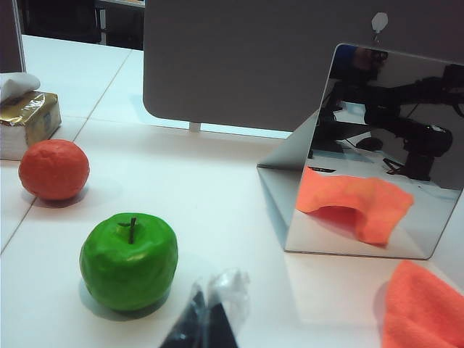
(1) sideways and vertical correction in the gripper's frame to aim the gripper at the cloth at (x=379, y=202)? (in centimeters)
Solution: right: 16 centimeters; down: 13 centimeters
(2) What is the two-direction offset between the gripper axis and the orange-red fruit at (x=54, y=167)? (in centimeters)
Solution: left: 20 centimeters; down: 9 centimeters
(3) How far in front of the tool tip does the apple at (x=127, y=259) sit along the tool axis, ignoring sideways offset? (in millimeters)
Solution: about 126 millimeters
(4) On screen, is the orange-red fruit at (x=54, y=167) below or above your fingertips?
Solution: above
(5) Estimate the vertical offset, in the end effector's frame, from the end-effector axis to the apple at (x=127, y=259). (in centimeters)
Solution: down: 10 centimeters
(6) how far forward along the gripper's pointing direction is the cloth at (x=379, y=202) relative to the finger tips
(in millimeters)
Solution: about 245 millimeters
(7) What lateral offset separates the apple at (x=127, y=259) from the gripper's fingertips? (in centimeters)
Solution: left: 8 centimeters
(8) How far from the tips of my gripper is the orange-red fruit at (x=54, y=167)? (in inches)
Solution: about 13 inches
